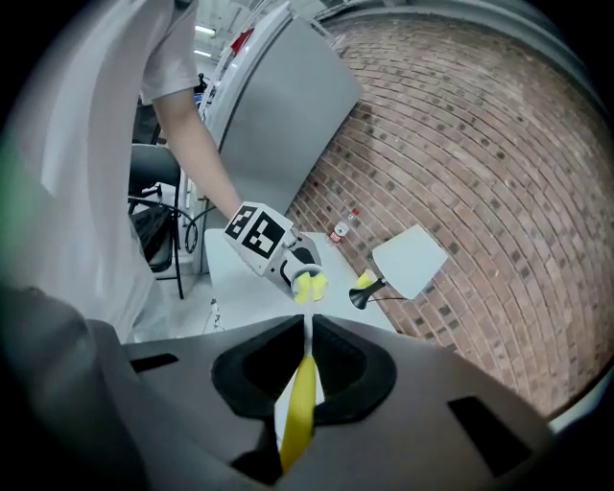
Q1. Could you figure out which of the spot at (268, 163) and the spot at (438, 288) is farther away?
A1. The spot at (268, 163).

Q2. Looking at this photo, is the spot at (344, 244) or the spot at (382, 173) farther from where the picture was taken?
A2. The spot at (344, 244).

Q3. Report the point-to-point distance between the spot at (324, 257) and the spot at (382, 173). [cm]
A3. Around 46.3 cm.

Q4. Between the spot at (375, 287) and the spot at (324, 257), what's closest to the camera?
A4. The spot at (375, 287).

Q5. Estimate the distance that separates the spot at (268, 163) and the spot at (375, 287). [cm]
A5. Around 69.4 cm.

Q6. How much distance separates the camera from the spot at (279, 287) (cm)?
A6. Around 25.5 cm.

